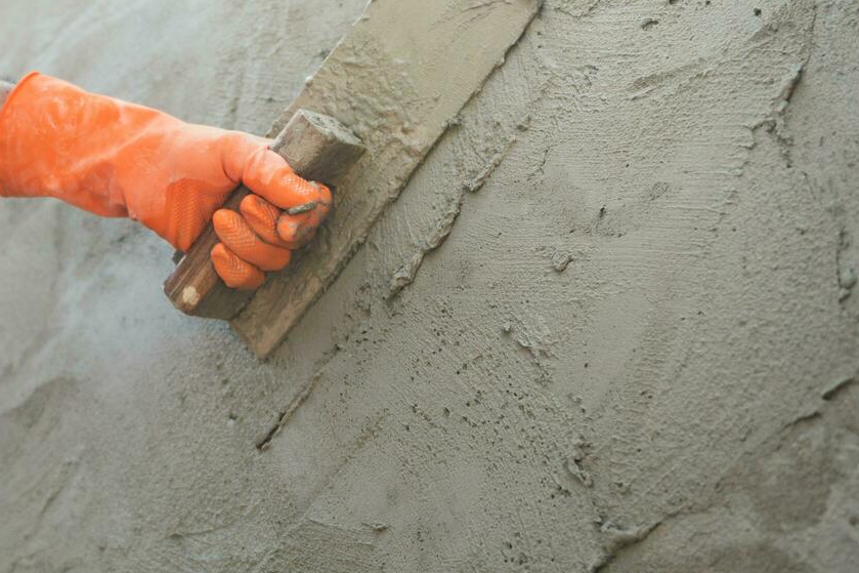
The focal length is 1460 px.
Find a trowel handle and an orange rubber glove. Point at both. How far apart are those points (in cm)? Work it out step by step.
Trowel handle: pixel (304, 157), depth ≈ 85.1 cm
Orange rubber glove: pixel (155, 173), depth ≈ 90.3 cm
Offset in the image plane ≈ 9.1 cm
Depth offset = 90.3 − 85.1 = 5.2 cm
Total distance = √(offset in the image plane² + depth offset²) = √(9.1² + 5.2²) = 10.5 cm
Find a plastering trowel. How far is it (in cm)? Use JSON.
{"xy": [372, 121], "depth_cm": 88.1}
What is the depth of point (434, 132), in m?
0.86
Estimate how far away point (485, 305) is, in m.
0.81
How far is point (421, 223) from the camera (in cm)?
85.3
